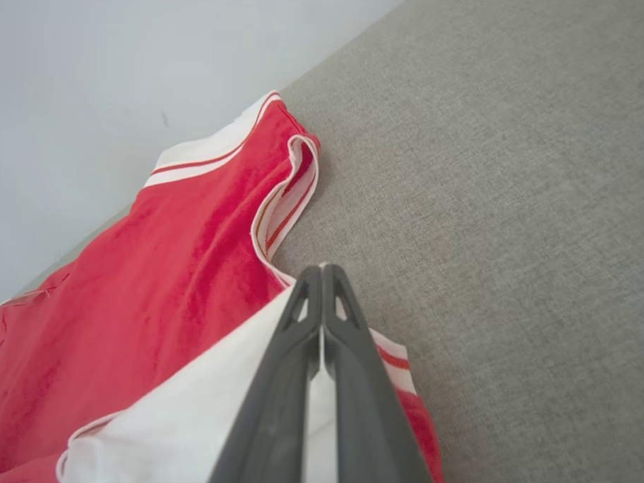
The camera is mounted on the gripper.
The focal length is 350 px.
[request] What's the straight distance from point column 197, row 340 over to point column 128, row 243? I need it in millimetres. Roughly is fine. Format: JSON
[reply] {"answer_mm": 132}
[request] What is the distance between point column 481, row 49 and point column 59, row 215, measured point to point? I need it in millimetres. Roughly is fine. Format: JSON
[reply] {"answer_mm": 639}
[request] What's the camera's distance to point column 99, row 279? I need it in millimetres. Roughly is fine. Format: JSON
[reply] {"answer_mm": 281}
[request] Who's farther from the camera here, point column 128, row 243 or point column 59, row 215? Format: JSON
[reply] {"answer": "point column 59, row 215"}
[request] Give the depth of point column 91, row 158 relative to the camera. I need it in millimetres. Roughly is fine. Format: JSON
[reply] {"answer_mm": 523}
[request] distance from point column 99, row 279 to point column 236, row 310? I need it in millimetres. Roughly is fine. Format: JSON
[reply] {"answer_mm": 155}
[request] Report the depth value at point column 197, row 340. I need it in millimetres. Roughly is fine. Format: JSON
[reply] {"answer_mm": 198}
